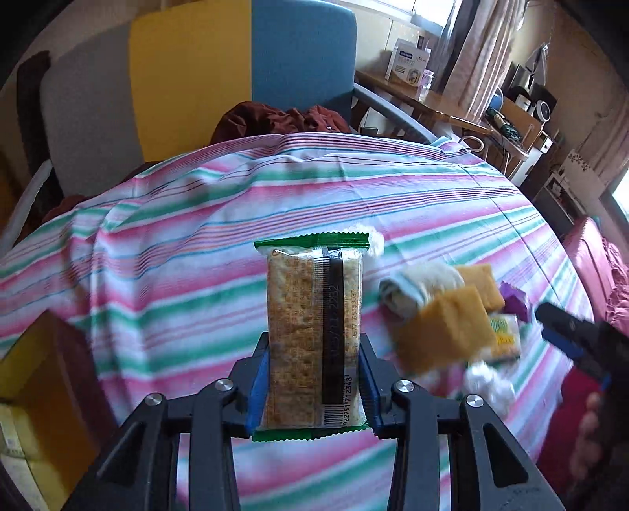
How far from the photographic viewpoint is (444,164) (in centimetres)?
42.5

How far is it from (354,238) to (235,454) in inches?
6.79

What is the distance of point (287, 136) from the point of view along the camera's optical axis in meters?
0.309

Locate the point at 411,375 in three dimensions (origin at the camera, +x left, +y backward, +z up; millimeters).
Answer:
(-90, -192, -91)

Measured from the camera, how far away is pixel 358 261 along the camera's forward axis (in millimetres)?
111

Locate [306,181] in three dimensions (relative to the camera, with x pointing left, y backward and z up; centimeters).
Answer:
(0.8, -29.7, 12.1)

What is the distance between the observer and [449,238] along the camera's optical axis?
0.979ft

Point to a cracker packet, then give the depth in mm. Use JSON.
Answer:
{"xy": [313, 334], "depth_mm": 106}

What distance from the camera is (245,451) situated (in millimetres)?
140

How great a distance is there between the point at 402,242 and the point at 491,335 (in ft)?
0.534

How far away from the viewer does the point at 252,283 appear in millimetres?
218

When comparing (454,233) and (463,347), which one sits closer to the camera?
(463,347)

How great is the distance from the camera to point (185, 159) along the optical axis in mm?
321

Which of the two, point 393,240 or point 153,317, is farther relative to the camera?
point 393,240

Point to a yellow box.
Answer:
(43,374)

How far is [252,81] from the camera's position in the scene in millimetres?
551

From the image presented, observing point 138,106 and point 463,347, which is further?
point 138,106

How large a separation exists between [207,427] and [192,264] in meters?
0.190

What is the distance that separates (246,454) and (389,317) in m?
0.176
